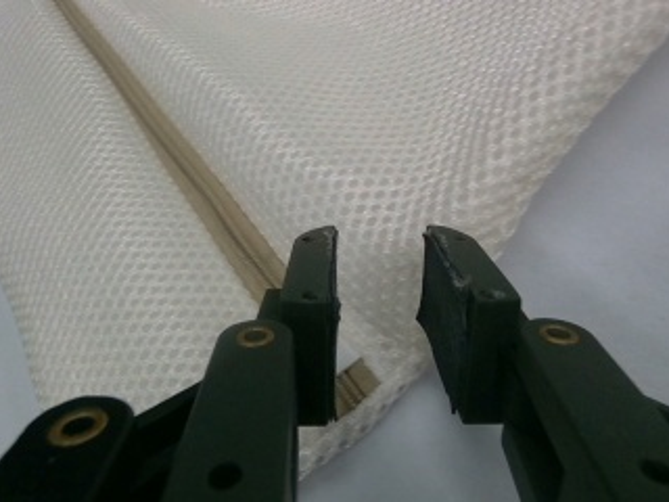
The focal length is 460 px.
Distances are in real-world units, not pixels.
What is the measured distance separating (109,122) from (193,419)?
6.26 inches

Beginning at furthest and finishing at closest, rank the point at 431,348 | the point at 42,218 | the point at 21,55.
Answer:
the point at 21,55 → the point at 42,218 → the point at 431,348

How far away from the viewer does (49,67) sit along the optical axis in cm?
20.6

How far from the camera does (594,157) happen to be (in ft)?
0.447

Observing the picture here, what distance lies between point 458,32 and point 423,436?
13.8cm

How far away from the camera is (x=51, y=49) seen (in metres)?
0.210

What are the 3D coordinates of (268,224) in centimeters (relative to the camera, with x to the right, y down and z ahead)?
(-1.9, -0.8, 13.4)

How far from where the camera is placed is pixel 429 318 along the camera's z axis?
3.77 inches

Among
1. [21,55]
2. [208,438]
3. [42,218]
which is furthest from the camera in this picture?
[21,55]

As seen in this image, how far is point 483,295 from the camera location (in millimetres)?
74

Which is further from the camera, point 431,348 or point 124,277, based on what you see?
point 124,277

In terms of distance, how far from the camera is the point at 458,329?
0.077m

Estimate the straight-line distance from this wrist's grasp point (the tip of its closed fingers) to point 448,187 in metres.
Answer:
0.031

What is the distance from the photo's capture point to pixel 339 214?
0.126m

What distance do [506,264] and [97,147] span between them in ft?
0.502

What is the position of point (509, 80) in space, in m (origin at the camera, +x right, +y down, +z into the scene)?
(0.051, -0.050, 0.130)

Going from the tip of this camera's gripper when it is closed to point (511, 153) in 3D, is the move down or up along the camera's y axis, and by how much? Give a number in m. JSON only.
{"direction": "up", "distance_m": 0.033}

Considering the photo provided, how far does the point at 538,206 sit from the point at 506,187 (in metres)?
0.030

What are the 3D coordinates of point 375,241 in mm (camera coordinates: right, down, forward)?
(11, -2, 117)

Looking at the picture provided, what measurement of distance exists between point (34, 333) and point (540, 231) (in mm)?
158

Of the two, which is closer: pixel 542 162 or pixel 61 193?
pixel 542 162

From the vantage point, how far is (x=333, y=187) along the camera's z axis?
13.0cm

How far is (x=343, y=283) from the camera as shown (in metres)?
0.118

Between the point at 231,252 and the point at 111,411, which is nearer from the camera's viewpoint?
the point at 111,411

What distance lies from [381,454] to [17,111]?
0.684 feet

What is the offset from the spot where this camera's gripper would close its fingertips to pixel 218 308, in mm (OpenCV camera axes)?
(-43, 6, 6)

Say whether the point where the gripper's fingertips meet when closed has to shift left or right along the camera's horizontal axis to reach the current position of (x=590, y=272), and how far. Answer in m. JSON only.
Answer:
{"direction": "right", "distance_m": 0.057}
